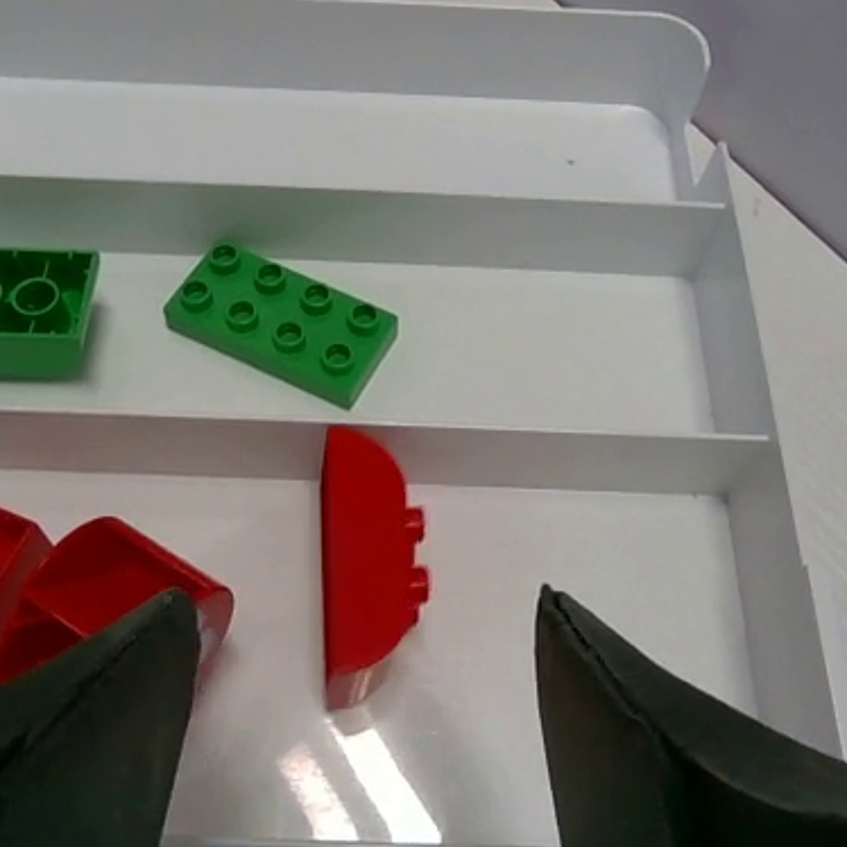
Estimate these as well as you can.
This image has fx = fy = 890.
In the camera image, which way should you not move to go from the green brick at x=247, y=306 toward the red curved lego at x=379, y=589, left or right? Left
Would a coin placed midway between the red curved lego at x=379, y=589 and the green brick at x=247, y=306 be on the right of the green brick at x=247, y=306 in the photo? Yes
